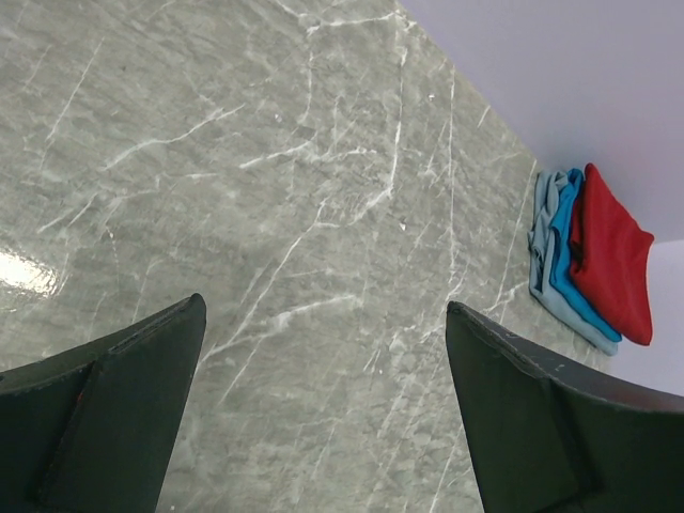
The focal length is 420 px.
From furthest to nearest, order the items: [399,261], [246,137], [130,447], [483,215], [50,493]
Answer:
[483,215] → [399,261] → [246,137] → [130,447] → [50,493]

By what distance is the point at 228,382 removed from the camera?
307mm

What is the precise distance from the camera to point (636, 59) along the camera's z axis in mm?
528

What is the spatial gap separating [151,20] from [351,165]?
0.687 feet

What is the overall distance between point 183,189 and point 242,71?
127 millimetres

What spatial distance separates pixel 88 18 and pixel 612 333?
79.8 cm

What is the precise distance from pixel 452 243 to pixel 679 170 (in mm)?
453

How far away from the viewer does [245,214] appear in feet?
1.115

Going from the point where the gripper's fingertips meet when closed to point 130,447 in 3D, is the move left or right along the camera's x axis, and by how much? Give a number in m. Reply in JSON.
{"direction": "left", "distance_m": 0.044}

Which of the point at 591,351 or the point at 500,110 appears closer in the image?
the point at 500,110

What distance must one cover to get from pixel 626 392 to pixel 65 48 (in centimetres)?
34.7

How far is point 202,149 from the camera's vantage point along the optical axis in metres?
0.325

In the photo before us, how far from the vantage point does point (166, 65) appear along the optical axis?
12.47 inches

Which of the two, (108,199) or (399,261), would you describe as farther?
(399,261)

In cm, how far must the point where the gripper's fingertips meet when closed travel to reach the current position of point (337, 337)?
23.6

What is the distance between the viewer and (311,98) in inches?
16.01

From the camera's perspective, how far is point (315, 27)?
427 mm

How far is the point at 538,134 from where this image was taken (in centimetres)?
67.5

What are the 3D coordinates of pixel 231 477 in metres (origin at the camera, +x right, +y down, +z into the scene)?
(-0.078, 0.156, 0.297)

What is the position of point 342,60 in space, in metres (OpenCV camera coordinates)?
(0.002, -0.212, 0.444)

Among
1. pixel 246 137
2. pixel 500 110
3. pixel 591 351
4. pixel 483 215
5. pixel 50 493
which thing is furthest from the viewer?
pixel 591 351

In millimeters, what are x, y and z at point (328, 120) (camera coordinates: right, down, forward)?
(-12, -139, 417)

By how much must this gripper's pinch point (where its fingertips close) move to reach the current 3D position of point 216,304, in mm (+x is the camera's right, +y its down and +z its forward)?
(-86, 16, 162)

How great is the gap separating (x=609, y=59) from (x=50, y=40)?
2.007ft

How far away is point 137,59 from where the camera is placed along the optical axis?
30.3 centimetres

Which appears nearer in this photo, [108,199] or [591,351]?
[108,199]

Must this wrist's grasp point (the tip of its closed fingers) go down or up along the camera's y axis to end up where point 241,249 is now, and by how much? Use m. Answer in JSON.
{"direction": "up", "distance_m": 0.025}
